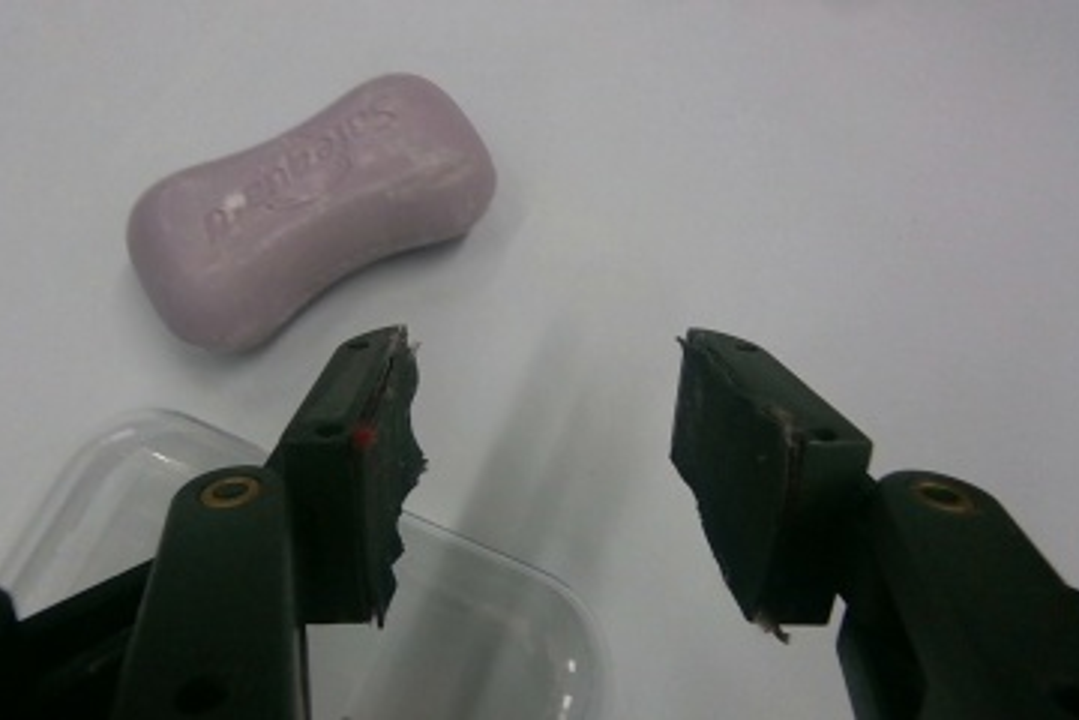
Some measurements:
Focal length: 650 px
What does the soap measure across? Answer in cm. 3.8 cm or so.
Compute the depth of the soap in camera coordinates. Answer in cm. That's 15.6 cm.
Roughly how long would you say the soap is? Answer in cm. Roughly 9.1 cm.
